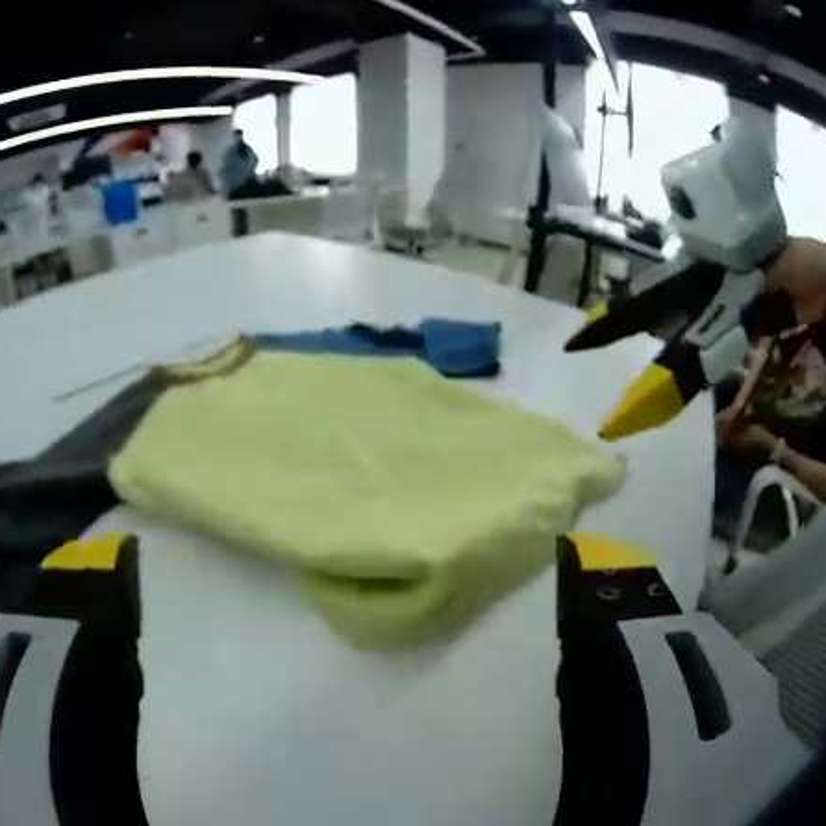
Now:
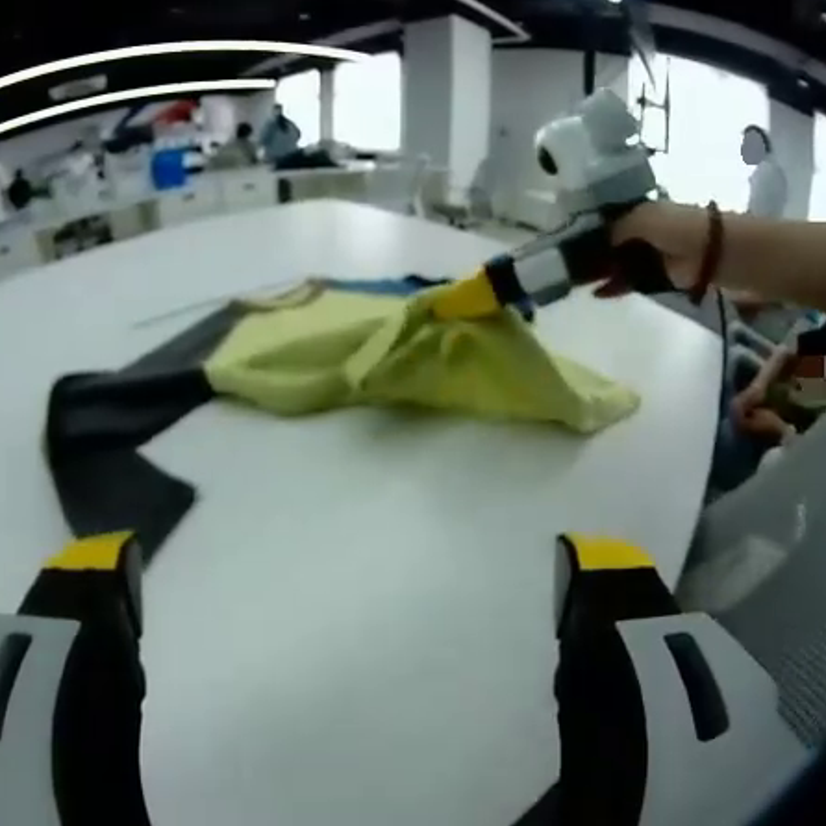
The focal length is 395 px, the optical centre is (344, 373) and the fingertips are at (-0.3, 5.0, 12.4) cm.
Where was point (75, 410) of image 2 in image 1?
out of view
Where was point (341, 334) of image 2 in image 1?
[272, 411]
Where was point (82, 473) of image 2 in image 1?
out of view
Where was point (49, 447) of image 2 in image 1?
out of view
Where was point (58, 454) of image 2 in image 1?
out of view
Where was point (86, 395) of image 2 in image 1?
out of view
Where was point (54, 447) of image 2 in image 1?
out of view
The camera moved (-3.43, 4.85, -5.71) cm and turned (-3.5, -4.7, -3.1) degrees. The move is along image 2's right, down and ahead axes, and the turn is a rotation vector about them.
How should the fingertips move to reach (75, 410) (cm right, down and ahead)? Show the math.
In image 1: out of view, so can't triangulate
Depth by eye: about 26.4 cm
Right of the camera: about -21.8 cm
Down from the camera: about 2.9 cm
Offset = (right, down, depth) - fingertips = (-21.8, 2.9, 26.4) - (-0.3, 5.0, 12.4) = (-21.5, -2.1, 14.0) cm
Is that point where the fingertips would close? no
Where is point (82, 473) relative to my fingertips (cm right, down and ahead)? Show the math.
In image 1: out of view, so can't triangulate
Depth by eye: about 23.1 cm
Right of the camera: about -18.8 cm
Down from the camera: about 7.1 cm
Offset = (right, down, depth) - fingertips = (-18.8, 7.1, 23.1) - (-0.3, 5.0, 12.4) = (-18.5, 2.1, 10.7) cm
Is that point where the fingertips would close? no
